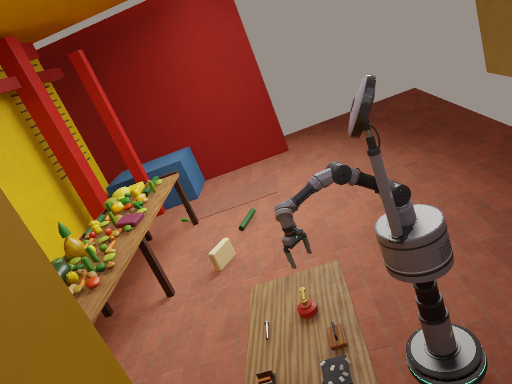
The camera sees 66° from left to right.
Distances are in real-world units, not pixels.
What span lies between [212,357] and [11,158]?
13.921 feet

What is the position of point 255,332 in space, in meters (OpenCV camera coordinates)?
(-0.003, 0.776, 2.190)

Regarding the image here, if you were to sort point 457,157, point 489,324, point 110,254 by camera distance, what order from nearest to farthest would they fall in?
point 489,324 → point 110,254 → point 457,157

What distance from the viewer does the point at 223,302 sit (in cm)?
402.1

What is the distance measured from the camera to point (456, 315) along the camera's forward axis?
110.78 inches

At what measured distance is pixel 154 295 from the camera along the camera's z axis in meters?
4.671

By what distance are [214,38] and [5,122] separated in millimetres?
3597

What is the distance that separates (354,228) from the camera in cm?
434.5

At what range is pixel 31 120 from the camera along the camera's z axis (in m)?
6.298

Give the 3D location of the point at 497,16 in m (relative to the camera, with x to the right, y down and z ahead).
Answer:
(4.002, -2.908, 6.573)

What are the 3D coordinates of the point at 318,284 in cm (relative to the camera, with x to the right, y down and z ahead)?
(37.2, 55.0, 236.0)

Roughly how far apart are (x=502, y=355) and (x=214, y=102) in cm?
614.6

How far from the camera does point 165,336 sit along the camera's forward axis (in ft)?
12.710

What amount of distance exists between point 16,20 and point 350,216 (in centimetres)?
485.4

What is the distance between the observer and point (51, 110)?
19.615 feet

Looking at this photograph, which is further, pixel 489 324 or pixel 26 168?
pixel 26 168

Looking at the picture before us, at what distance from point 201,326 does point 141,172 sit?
12.368ft

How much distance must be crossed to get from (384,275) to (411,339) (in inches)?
41.74

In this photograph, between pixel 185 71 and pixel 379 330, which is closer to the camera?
pixel 379 330

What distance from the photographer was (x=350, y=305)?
210.1 cm

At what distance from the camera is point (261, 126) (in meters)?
7.615

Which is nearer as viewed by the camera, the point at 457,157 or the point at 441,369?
the point at 441,369

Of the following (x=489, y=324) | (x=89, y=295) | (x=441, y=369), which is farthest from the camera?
(x=89, y=295)
